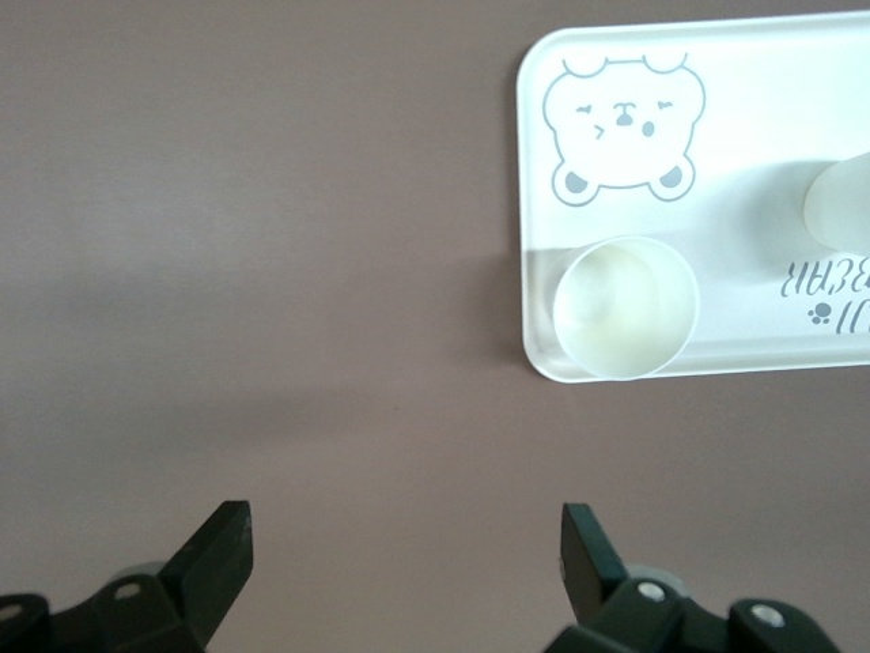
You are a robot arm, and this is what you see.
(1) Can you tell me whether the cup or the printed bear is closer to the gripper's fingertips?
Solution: The cup.
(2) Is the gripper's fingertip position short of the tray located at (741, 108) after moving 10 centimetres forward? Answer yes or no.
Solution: Yes.
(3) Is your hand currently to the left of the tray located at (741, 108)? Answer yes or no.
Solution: Yes.
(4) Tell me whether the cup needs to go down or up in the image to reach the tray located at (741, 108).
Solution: Up.
